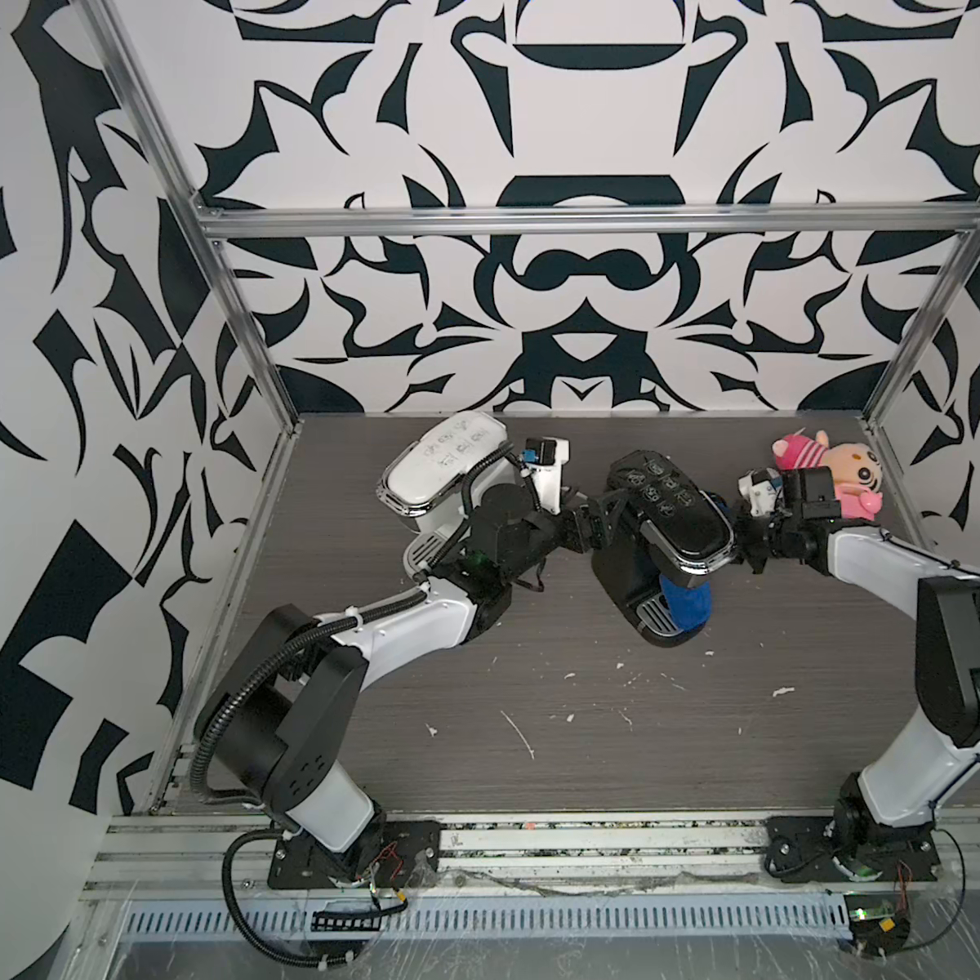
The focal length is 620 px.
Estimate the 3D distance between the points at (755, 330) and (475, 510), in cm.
71.3
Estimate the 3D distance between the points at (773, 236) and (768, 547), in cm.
51.1
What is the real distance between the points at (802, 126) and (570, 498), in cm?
60.5
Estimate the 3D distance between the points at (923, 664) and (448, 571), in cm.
46.3
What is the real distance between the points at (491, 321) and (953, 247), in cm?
76.5
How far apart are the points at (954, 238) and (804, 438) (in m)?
0.385
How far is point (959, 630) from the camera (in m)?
0.495
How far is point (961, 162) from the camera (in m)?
0.895
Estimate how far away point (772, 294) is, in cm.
106.7
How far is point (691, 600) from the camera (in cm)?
94.7
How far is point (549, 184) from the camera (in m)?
0.915
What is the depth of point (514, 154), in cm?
87.9
